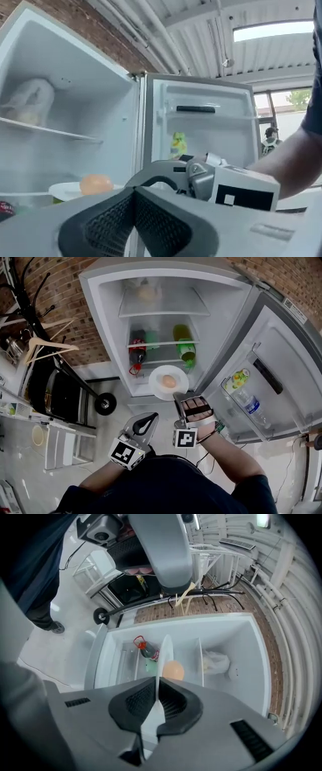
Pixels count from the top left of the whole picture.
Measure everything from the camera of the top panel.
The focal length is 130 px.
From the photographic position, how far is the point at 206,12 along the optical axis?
4.411ft

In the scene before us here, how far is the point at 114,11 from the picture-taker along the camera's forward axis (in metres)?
1.037

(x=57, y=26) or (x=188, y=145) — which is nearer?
(x=57, y=26)

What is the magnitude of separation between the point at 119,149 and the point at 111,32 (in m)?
1.399

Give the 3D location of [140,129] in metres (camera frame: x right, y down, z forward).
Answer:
(-0.073, 0.002, 0.465)

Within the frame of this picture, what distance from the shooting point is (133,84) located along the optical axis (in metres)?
0.515

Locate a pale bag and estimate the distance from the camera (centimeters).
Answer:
(30, 101), 32.8 centimeters

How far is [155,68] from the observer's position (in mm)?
2177

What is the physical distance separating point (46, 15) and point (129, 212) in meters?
0.439

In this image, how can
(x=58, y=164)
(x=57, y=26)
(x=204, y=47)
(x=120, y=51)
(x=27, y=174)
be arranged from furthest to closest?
(x=204, y=47) → (x=120, y=51) → (x=58, y=164) → (x=27, y=174) → (x=57, y=26)

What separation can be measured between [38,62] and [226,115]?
0.678 meters

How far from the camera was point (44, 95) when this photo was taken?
36.0cm

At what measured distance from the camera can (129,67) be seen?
4.852 ft

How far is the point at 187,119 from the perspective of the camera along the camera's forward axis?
1.458ft

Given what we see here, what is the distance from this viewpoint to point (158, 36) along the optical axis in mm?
1547

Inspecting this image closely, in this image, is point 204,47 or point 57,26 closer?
point 57,26

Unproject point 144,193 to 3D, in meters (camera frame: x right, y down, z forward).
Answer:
(-0.011, 0.049, 0.093)

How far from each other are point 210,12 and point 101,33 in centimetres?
137.1
